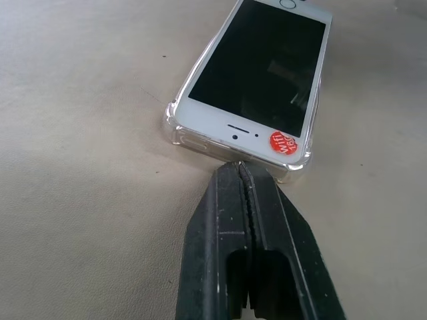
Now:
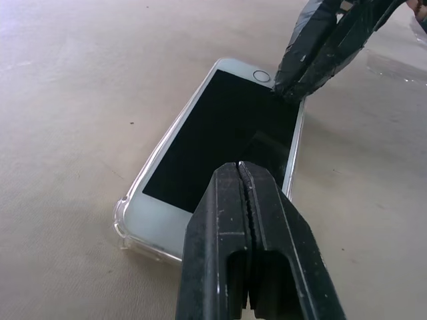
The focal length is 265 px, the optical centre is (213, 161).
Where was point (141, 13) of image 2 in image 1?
out of view
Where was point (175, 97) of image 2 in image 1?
[203, 33]
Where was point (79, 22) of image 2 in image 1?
out of view
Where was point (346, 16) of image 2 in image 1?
out of view
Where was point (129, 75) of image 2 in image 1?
[158, 14]
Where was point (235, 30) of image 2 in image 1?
out of view
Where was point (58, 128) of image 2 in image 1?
[98, 59]
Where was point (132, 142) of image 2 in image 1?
[166, 72]
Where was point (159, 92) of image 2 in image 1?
[187, 29]
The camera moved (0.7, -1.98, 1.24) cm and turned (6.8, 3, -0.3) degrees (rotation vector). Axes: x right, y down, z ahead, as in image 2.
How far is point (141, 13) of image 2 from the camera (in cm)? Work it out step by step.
Same point in image 1: out of view, so can't triangulate
Depth ≈ 19.6 cm
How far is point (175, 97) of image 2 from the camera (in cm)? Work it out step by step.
Same point in image 1: (203, 33)
Lens distortion: small
With the camera's turn undone = (203, 33) rotated by (-6.8, -3, 0.3) degrees = (190, 69)
Disparity in y = 69 − 97 = -28 px
Pixels from centre = 69 − 161 = -92 px
Depth = (focal length × move down − pixels from centre × move ahead) ÷ disparity = (265 × (-1.98) − (-92) × 1.24) ÷ (-28) = (-524.7 − (-114.08)) ÷ (-28) = -410.62 ÷ (-28) = 14.7 cm
